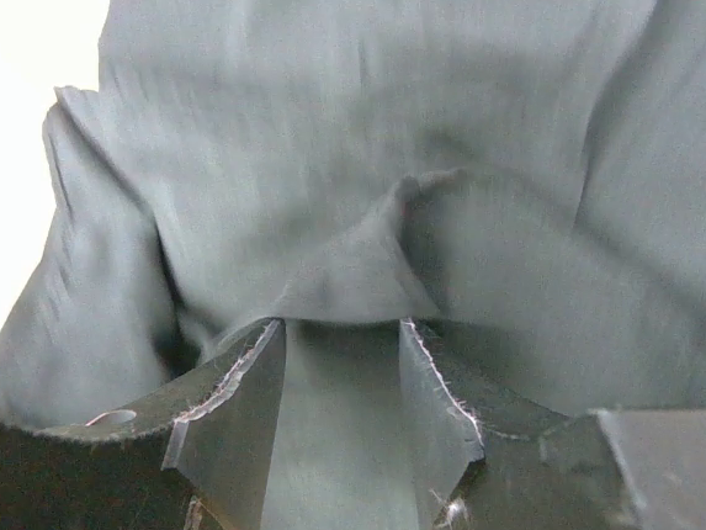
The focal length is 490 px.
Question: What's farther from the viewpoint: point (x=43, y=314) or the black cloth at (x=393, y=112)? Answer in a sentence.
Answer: Of point (x=43, y=314) and the black cloth at (x=393, y=112), the more remote from the camera is point (x=43, y=314).

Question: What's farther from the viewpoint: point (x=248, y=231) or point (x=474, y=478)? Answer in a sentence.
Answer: Of point (x=248, y=231) and point (x=474, y=478), the more remote from the camera is point (x=248, y=231).

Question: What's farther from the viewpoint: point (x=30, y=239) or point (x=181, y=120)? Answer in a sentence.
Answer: Of point (x=30, y=239) and point (x=181, y=120), the more remote from the camera is point (x=30, y=239).

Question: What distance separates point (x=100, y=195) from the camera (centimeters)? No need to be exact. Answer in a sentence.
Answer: Point (x=100, y=195) sits 21 cm from the camera.

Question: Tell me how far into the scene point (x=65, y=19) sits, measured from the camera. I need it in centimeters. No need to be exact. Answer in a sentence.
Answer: The camera is separated from point (x=65, y=19) by 23 cm.

